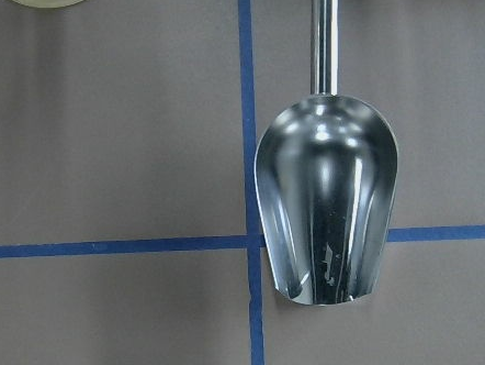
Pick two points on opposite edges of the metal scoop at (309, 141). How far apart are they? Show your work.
Physical size ≈ 9.0 cm
Endpoints: (260, 141), (395, 141)
Size in the image = 395 - 260 = 135 px
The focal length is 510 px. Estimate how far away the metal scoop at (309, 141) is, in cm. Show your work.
Depth = focal length * physical size / size in the image = 510 * 9.0 / 135 = 34.0 cm
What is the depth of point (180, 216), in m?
0.397
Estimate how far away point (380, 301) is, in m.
0.376
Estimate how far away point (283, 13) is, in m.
0.399
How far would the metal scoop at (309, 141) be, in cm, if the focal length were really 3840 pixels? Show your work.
Depth = focal length * physical size / size in the image = 3840 * 9.0 / 135 = 256.0 cm
